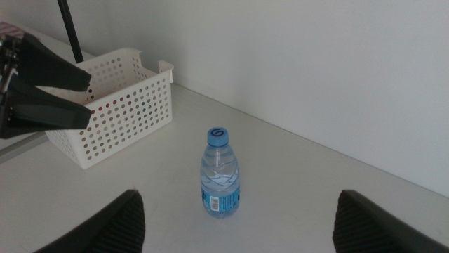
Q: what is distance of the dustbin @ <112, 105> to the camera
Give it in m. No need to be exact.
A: 0.61 m.
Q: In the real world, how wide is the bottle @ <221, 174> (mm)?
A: 60 mm.
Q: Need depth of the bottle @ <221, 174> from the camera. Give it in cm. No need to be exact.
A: 47 cm.
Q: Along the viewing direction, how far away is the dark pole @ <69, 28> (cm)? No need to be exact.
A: 71 cm.
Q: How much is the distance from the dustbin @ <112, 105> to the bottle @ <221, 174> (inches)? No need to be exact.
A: 11 in.
